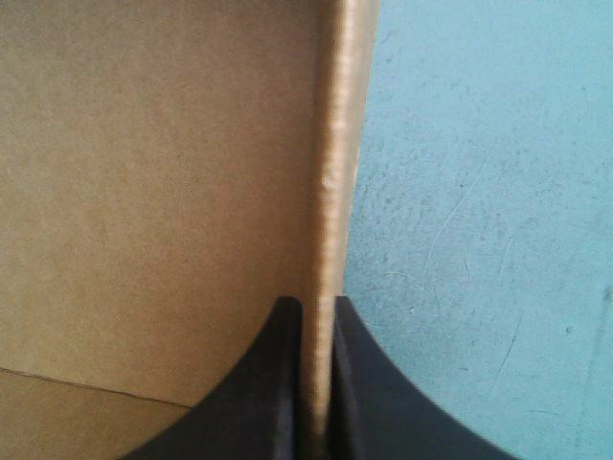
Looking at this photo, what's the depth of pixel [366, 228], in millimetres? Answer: 321
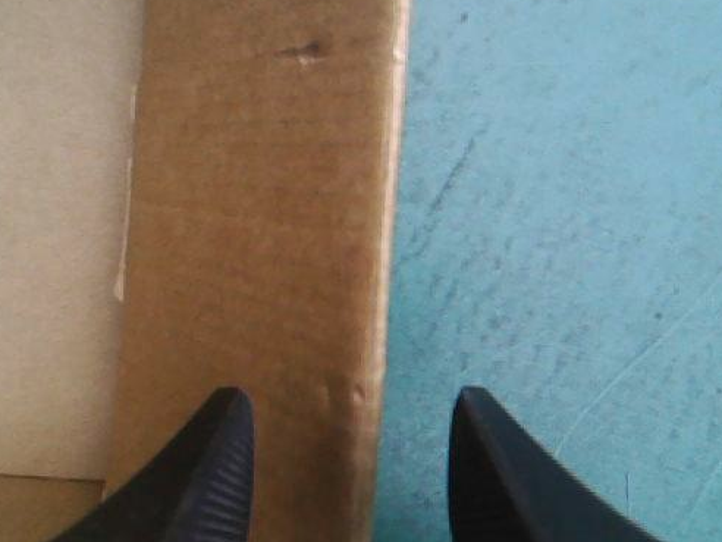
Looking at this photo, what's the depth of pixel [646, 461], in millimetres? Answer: 234
